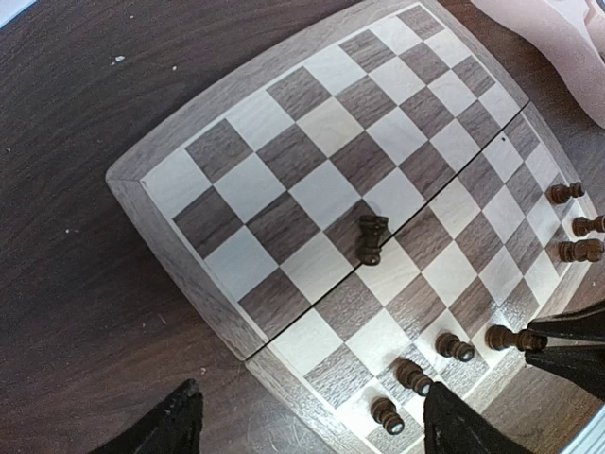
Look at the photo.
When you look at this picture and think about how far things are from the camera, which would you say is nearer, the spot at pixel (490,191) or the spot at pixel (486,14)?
The spot at pixel (490,191)
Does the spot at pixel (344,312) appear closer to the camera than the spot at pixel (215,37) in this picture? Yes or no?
Yes
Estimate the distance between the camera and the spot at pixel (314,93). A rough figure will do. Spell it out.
Seven inches
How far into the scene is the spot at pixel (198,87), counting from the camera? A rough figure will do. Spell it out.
Eight inches
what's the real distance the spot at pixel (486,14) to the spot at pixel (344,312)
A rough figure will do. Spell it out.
Thirteen inches
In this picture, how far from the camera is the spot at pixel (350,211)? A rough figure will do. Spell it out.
Seven inches
